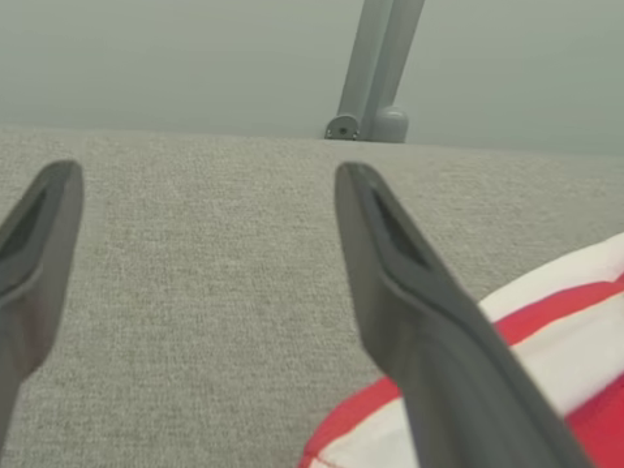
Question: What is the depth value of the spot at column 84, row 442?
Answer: Maybe 0.19 m.

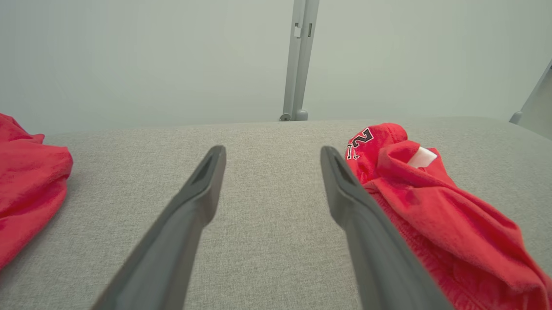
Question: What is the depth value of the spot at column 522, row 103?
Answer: Maybe 0.95 m.

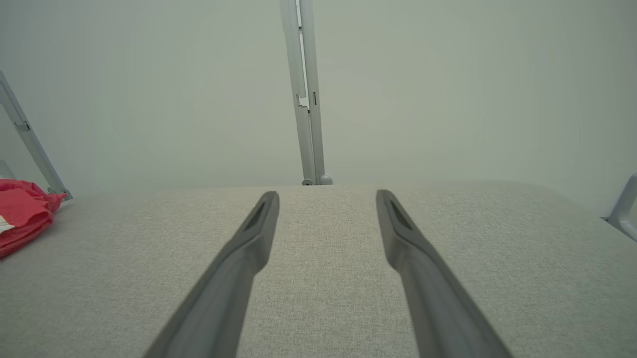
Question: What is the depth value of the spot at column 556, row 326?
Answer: Maybe 0.20 m.

